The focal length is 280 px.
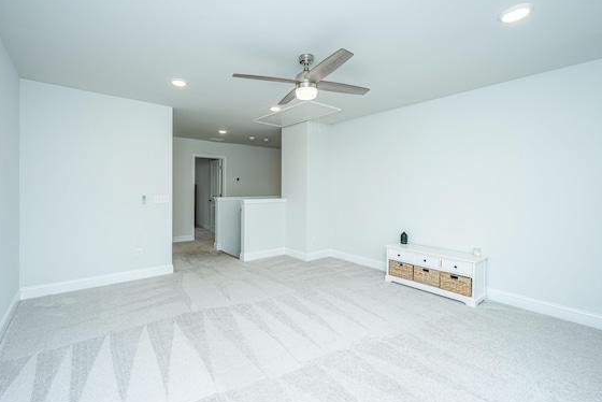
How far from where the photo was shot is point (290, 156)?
5.50 metres

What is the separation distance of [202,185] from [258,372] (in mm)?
8078

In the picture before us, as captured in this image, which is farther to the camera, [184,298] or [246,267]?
[246,267]

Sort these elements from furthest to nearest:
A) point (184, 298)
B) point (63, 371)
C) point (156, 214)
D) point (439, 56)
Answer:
point (156, 214)
point (184, 298)
point (439, 56)
point (63, 371)

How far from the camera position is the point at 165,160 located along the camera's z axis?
4.19 metres

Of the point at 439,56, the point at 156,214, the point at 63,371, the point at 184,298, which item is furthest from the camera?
the point at 156,214

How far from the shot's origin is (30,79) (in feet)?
10.0

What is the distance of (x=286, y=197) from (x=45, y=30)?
4142mm

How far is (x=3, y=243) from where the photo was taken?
8.13 feet

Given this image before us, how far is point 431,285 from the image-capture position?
147 inches

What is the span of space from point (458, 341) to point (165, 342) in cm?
253

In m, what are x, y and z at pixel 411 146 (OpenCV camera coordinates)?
(1.64, -0.82, 4.32)

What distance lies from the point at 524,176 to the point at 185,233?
6.74m

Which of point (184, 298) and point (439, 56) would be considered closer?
point (439, 56)

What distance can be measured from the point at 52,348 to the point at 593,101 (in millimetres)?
5377

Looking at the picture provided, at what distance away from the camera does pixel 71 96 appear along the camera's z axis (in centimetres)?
337

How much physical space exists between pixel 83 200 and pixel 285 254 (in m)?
3.45

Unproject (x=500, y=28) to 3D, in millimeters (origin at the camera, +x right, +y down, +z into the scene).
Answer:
(1539, -1343, 2242)

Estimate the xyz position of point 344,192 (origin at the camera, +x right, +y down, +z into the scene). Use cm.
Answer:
(79, -16, 529)

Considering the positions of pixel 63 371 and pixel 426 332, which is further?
pixel 426 332

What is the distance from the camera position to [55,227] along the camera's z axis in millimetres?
3327

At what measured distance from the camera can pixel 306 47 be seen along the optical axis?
95.8 inches

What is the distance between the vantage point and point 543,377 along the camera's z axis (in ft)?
7.02
